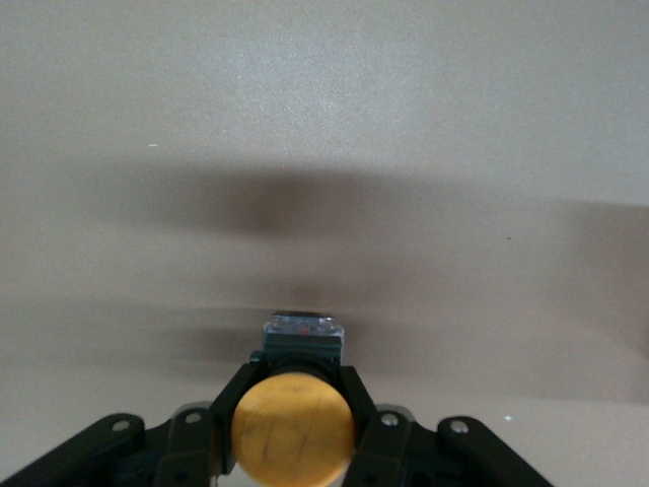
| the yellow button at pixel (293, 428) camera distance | 11.7 cm |
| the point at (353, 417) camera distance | 12.2 cm |
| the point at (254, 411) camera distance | 11.8 cm |
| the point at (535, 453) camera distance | 22.7 cm |
